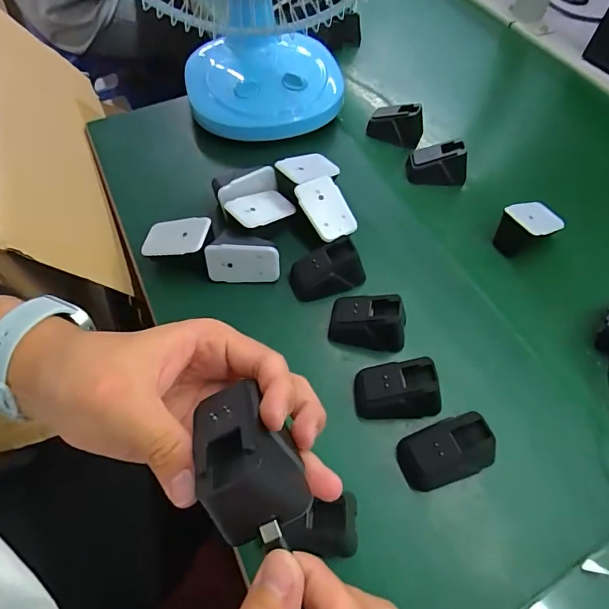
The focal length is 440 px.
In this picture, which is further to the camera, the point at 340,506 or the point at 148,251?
the point at 148,251

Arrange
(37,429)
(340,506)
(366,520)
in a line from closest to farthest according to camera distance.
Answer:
(340,506)
(366,520)
(37,429)

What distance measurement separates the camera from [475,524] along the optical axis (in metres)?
0.326

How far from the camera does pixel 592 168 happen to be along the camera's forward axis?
0.804 meters

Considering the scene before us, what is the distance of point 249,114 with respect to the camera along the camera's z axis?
0.514 metres

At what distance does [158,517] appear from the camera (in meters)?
0.488

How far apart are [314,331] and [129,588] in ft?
1.116

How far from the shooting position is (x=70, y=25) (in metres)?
1.154

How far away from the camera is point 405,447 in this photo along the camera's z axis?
1.134ft

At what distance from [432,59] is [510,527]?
33.80 inches

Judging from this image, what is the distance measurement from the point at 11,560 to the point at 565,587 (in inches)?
16.65

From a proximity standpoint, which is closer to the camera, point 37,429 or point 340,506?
point 340,506

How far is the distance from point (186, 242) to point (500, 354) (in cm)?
31.5

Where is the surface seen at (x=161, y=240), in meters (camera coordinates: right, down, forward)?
(-0.141, -0.063, 0.429)

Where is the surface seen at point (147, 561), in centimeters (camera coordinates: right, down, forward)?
(-17.0, 27.8, 47.3)

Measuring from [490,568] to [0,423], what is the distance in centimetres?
43.4

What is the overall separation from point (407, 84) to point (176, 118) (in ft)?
1.806

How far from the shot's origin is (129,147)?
58.0cm

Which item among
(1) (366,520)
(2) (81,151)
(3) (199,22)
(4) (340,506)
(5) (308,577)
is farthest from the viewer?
(2) (81,151)

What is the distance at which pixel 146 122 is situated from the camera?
0.586 metres

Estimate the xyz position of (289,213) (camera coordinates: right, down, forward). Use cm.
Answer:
(-1.6, -9.5, 45.9)

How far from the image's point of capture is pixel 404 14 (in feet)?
2.746

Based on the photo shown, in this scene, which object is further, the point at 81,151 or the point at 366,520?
the point at 81,151
